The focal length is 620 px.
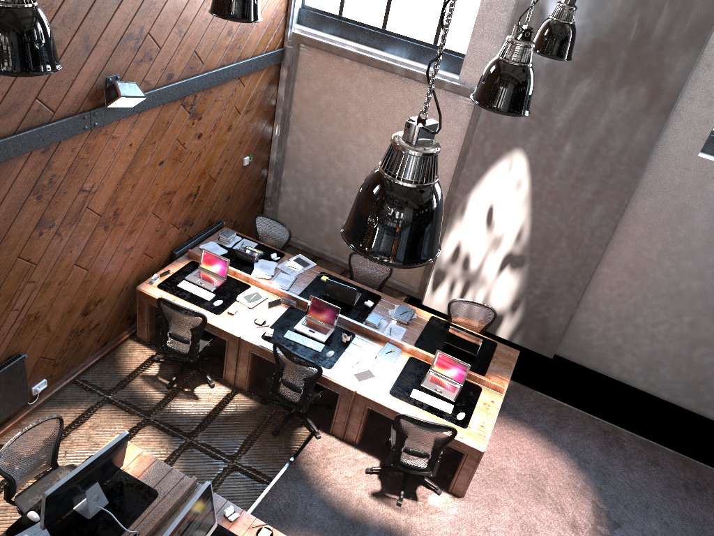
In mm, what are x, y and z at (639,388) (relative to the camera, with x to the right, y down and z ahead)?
(3797, 1615, 8304)

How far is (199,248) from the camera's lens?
774 cm

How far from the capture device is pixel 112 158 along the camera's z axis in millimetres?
5905

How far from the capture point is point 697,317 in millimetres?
7556

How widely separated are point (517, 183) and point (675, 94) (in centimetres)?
188

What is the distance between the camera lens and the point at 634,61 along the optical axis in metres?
6.31

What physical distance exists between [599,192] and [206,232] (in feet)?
15.8

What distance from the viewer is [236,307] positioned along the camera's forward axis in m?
6.85

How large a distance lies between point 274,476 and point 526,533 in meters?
2.54

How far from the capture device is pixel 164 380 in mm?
6837

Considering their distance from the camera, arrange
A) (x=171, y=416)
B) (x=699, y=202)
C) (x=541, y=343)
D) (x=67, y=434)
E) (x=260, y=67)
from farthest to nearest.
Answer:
1. (x=541, y=343)
2. (x=260, y=67)
3. (x=699, y=202)
4. (x=171, y=416)
5. (x=67, y=434)

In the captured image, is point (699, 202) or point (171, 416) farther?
point (699, 202)

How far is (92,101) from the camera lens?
5.39m

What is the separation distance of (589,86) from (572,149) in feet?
2.31

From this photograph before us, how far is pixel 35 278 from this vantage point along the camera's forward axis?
557 centimetres

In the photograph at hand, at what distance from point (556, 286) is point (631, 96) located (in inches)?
95.9

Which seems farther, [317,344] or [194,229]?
[194,229]

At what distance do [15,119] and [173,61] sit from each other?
189 cm

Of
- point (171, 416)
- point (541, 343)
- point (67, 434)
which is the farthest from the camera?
point (541, 343)

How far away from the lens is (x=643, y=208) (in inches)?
285

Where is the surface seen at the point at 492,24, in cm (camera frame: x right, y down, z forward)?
(154, -276, 701)

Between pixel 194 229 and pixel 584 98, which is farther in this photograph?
pixel 194 229

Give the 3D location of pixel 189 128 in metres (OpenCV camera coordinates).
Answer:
(-1.86, -1.55, 6.86)
